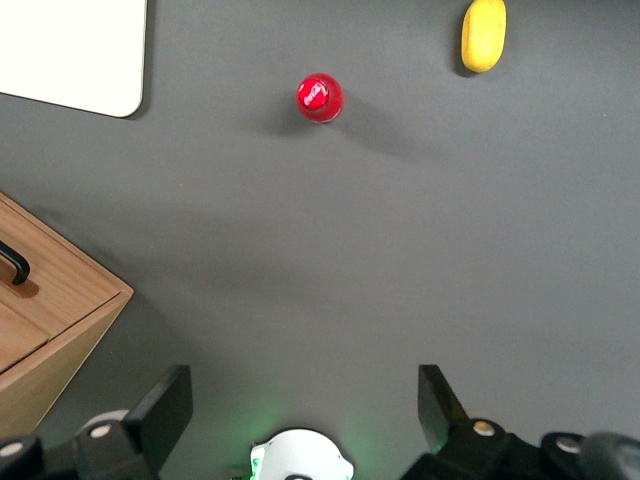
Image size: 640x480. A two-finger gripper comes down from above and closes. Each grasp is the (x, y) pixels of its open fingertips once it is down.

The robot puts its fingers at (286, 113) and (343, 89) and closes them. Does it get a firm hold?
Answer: Yes

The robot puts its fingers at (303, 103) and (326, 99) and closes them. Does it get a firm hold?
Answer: No

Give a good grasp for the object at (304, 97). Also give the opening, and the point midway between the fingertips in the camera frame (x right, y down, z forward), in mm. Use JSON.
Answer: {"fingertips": [[288, 107], [340, 93]], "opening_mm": 53, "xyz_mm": [-10, -137, 377]}

